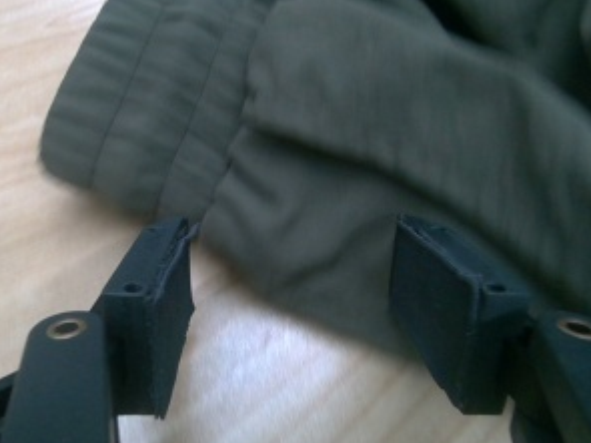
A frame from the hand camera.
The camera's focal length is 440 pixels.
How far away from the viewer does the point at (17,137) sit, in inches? 5.5 in
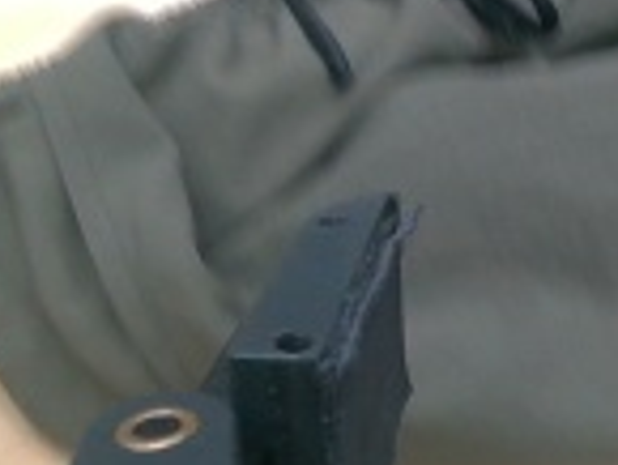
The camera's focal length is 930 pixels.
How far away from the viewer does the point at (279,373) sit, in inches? 3.1 in
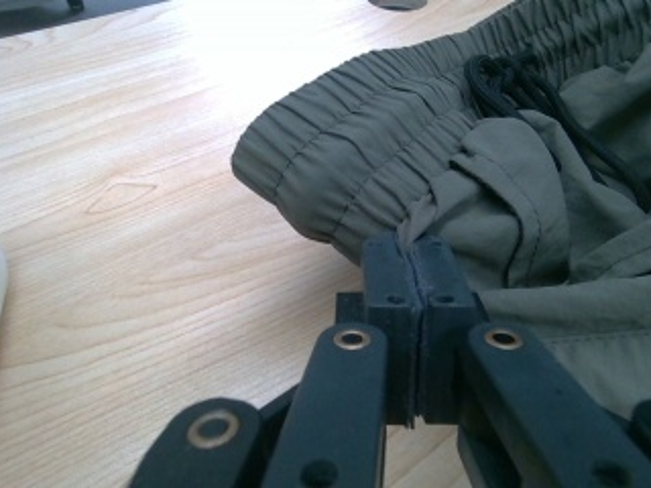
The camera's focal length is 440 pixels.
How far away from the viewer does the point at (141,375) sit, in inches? 6.1 in
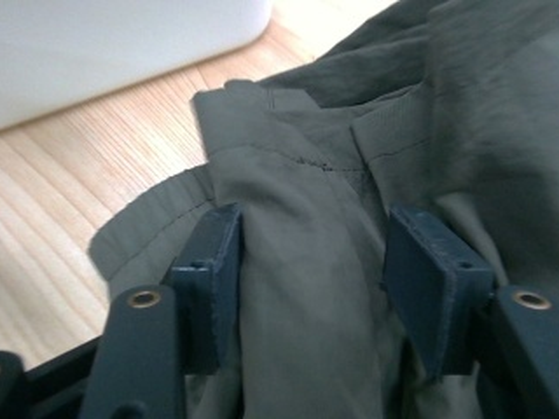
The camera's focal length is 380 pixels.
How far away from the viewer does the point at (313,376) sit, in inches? 3.7 in
